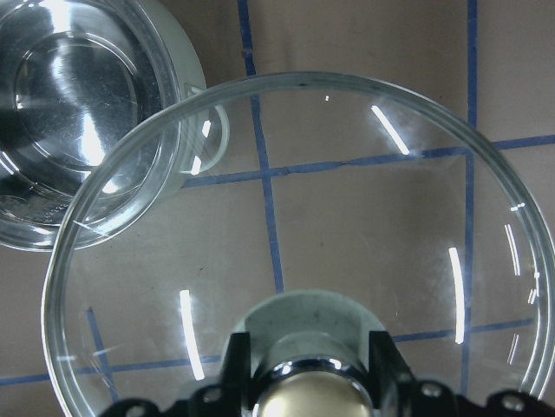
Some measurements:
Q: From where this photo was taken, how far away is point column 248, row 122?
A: About 446 millimetres
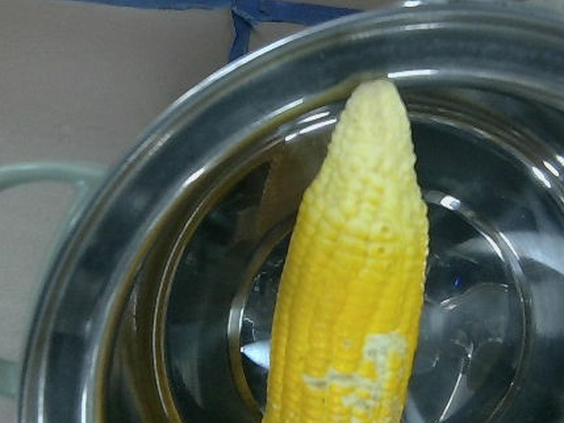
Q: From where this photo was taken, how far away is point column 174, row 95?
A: About 288 millimetres
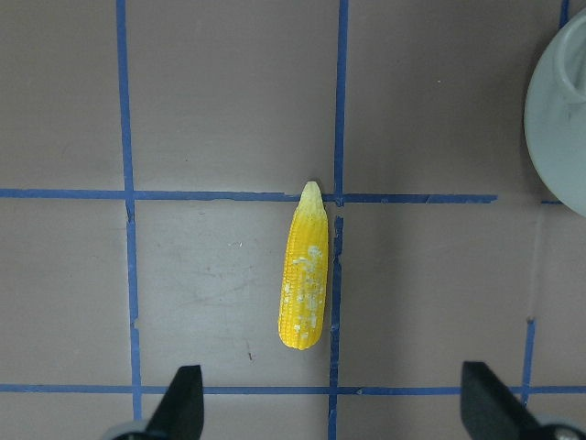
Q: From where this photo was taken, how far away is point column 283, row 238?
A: About 494 millimetres
